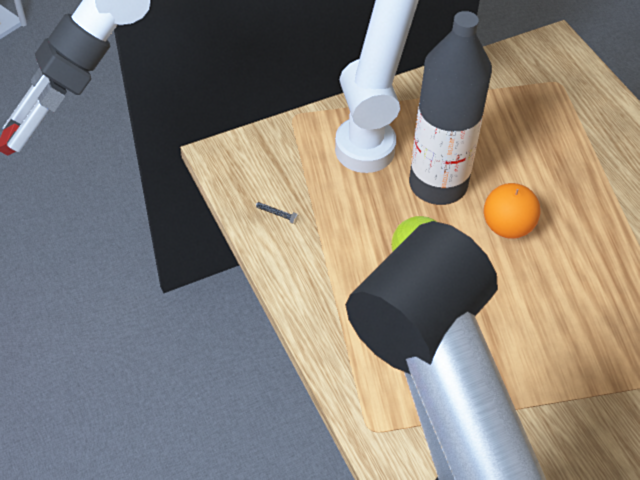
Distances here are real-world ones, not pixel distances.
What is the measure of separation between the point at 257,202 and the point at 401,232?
22.5 centimetres

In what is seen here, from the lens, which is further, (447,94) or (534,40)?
(534,40)

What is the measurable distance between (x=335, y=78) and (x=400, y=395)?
860 millimetres

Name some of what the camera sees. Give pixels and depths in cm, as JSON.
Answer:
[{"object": "bottle", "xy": [450, 114], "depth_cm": 135.8}]

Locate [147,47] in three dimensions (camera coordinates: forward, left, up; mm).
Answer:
(1734, 289, 322)

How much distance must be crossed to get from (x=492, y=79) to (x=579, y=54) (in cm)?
16.3

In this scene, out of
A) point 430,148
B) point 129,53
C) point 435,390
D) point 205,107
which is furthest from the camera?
point 205,107

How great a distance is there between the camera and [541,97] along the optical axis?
64.74 inches

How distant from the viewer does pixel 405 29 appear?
135.5 cm

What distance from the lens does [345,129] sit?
5.072 feet

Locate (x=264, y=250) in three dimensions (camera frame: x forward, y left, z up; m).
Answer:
(1.454, 0.078, -0.015)

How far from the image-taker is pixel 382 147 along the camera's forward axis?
152.6cm

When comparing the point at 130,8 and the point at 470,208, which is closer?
the point at 130,8

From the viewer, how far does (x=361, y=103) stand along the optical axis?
1.43 metres

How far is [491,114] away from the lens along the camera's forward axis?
5.313 ft

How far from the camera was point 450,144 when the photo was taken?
140.3 centimetres

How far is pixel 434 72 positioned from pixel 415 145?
0.501 ft

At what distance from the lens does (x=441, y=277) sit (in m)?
0.87
